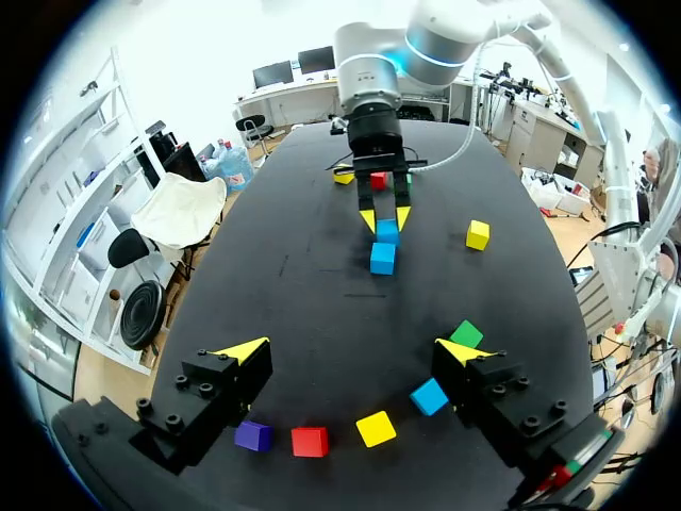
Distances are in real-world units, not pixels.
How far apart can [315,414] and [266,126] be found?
248.0 centimetres

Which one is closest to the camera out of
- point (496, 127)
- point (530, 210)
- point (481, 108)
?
point (530, 210)

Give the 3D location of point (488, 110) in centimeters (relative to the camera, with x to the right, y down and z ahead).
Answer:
(153.7, -167.3, 172.1)

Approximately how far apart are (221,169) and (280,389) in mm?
2078

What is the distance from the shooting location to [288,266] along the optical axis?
32.9cm

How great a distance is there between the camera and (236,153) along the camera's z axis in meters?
1.67

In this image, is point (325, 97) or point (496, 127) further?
point (325, 97)

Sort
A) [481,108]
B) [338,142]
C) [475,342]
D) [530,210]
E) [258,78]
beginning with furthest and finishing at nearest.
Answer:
[258,78], [481,108], [338,142], [530,210], [475,342]

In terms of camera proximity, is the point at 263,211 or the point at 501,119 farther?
the point at 501,119

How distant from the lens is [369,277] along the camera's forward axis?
11.97 inches

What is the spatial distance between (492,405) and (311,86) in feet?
8.84

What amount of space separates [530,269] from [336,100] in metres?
3.19

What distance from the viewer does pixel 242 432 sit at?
0.16m

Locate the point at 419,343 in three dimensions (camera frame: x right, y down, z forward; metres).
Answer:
(0.080, 0.097, 0.241)

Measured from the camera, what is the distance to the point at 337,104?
2568 mm

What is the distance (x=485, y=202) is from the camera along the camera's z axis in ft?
1.23

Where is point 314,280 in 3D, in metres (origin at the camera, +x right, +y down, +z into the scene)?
(-0.051, 0.028, 0.309)

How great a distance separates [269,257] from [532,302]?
414mm

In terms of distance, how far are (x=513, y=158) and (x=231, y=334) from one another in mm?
2393

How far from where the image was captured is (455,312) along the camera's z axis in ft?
0.84

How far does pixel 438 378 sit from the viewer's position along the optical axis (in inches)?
3.57

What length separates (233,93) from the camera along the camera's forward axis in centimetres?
196.6

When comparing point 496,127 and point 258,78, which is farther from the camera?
point 258,78
